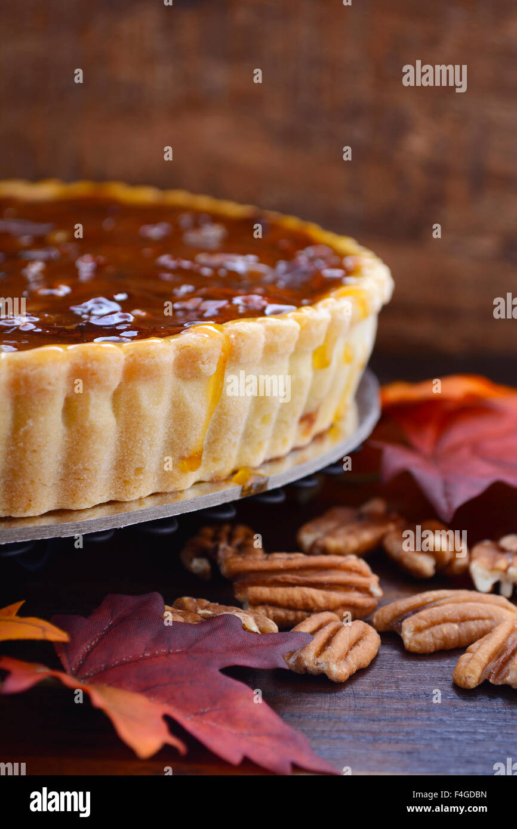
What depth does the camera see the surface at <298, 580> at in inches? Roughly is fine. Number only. 10
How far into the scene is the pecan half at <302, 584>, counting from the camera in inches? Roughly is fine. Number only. 10
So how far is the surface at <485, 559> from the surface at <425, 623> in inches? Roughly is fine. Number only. 1
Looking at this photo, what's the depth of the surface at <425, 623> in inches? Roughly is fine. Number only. 9
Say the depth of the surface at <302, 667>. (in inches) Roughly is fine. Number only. 9
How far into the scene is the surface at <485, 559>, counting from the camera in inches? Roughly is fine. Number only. 10
